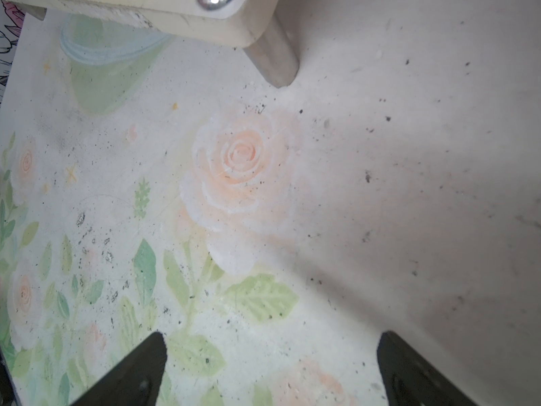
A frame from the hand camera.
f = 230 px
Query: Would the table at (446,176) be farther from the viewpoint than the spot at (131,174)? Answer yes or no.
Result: No
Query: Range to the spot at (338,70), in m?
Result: Maybe 0.141 metres.
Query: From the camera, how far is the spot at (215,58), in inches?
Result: Depth: 7.5 inches.
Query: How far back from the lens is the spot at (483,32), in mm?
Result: Estimated at 111 millimetres.
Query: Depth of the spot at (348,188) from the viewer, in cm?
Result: 13.0 centimetres.
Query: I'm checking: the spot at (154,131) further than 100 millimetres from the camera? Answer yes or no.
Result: Yes
